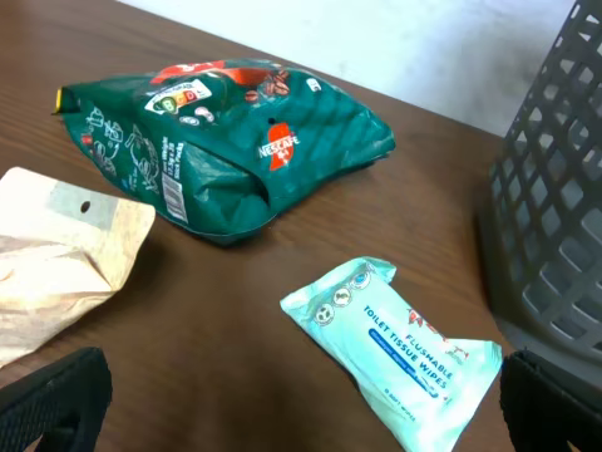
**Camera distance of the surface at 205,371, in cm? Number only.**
23.4

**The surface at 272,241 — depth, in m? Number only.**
0.321

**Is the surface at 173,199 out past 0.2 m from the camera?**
yes

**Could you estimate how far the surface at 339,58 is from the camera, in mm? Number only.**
579

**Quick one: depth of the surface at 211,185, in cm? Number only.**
25.7

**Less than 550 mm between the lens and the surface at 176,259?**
yes

